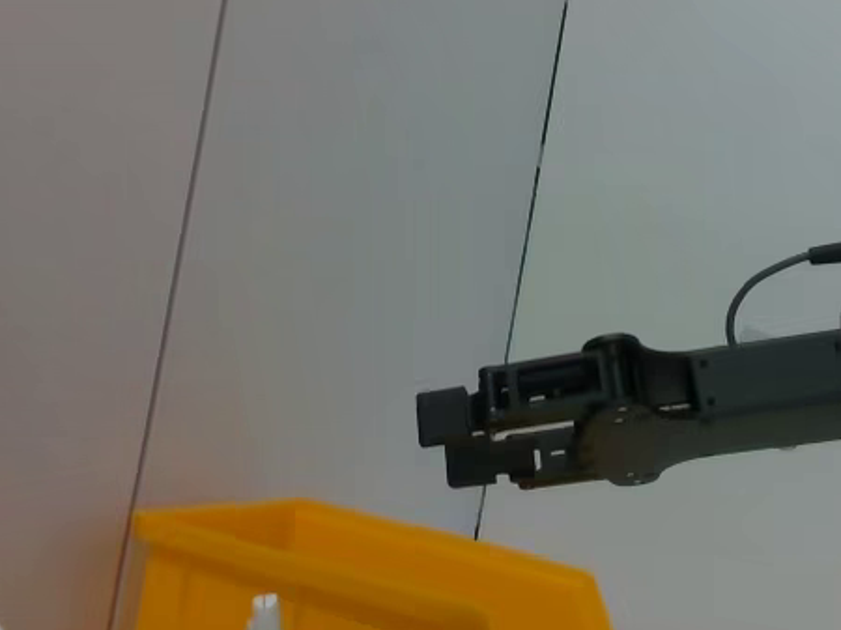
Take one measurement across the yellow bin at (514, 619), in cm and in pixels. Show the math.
Real size ≈ 22.8 cm
Edge pixels: (139, 618), (608, 618)
Size in pixels = 608 - 139 = 469 px
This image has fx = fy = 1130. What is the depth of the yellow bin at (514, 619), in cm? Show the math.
Depth = focal length * real size / size in pixels = 1130 * 22.8 / 469 = 54.9 cm
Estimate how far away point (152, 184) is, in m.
0.565
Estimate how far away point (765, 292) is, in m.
0.881
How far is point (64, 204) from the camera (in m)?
0.517
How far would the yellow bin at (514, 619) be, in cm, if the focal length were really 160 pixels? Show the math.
Depth = focal length * real size / size in pixels = 160 * 22.8 / 469 = 7.8 cm
